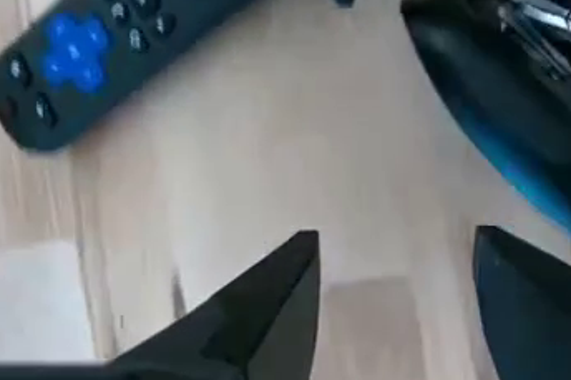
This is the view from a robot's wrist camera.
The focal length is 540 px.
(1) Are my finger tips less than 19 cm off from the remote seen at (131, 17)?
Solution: Yes.
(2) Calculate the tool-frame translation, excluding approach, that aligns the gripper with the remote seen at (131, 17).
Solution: Left 8.5 cm and up 3.9 cm.
